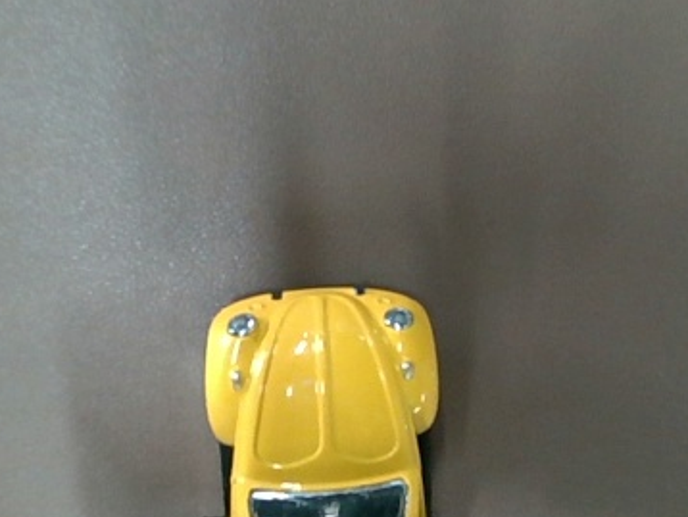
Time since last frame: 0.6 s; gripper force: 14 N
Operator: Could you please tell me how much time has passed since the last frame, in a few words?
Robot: 0.6 seconds
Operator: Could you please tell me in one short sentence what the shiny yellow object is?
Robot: It is a yellow toy car.
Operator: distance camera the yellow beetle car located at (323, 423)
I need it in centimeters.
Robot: Roughly 13.4 centimetres from the viewpoint.
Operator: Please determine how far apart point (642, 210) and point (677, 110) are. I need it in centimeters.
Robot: 2.3 centimetres or so.
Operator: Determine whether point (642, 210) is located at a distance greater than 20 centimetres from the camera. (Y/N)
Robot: N.
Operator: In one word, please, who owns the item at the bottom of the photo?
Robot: Unknown
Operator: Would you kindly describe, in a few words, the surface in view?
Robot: A plain, greyish-brown surface
